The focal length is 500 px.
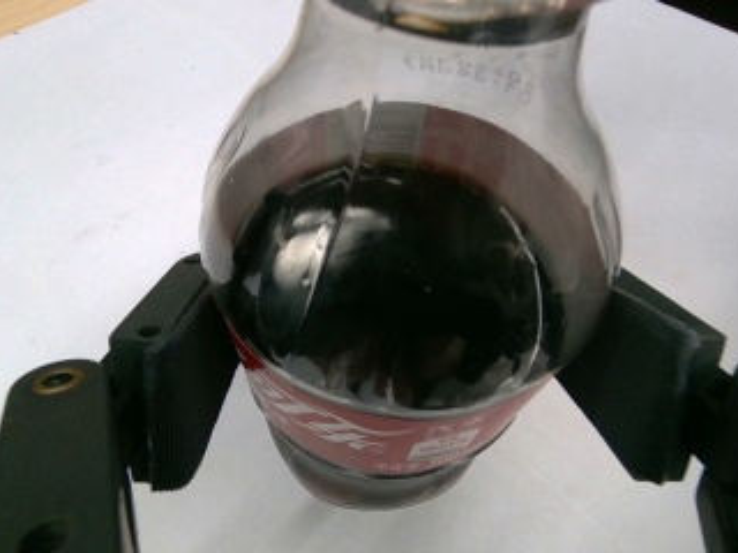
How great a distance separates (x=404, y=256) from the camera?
0.225 feet

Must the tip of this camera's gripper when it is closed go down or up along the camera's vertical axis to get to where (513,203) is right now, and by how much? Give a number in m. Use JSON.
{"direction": "up", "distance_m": 0.017}

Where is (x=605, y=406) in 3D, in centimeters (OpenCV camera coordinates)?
(4.4, 2.4, 9.4)

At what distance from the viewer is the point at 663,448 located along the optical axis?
0.266 feet

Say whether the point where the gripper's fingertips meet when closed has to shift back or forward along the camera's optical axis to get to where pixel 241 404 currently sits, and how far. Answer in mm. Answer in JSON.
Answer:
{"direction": "forward", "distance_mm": 92}

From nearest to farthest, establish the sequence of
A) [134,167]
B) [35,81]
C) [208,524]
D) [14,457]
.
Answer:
[14,457] < [208,524] < [134,167] < [35,81]

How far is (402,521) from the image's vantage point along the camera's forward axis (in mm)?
187

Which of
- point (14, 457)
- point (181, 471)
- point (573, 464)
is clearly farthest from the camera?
point (573, 464)

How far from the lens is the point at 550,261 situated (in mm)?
76

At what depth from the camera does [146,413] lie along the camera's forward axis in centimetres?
7.4

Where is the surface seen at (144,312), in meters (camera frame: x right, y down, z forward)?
(-0.037, 0.006, 0.081)

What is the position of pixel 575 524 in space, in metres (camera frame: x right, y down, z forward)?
(0.079, 0.095, 0.192)

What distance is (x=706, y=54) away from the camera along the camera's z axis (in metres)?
0.377

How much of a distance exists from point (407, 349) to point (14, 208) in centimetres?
25.8

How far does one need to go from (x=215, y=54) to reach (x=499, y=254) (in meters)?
0.315

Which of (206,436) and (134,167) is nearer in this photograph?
(206,436)

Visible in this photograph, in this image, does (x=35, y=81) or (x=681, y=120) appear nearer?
(x=35, y=81)

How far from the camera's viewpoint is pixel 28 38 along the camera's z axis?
0.318 meters

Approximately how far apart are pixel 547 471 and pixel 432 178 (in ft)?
0.572

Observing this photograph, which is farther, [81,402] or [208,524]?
[208,524]

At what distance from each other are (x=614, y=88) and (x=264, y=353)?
0.358 metres

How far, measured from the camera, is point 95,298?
8.80 inches

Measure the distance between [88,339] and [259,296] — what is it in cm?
17.7

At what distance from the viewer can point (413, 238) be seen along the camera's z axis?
68mm

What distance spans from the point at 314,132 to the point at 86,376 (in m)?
0.048

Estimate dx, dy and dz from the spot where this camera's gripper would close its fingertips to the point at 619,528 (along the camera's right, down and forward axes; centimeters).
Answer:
(8.9, 9.0, 8.0)

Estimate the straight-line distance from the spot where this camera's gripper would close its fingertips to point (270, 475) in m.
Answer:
0.115
